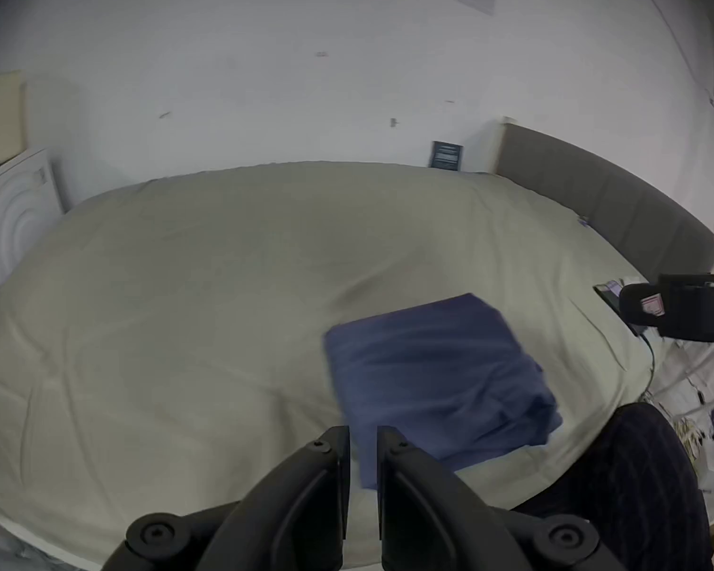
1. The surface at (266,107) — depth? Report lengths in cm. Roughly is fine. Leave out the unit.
91
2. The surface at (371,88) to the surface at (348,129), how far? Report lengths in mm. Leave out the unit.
215
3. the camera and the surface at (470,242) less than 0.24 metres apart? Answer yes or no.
No.
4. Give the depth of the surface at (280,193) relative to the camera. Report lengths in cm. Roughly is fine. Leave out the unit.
67
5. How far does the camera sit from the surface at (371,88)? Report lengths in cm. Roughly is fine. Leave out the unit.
97
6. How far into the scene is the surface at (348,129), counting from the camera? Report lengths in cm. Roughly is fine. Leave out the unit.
106
